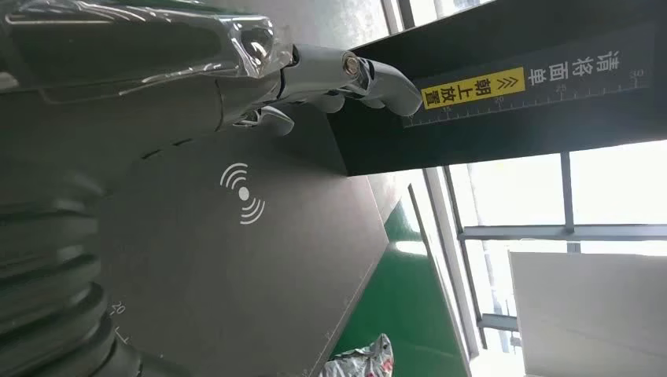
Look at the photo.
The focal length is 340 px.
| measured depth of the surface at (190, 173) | 20.5 centimeters |
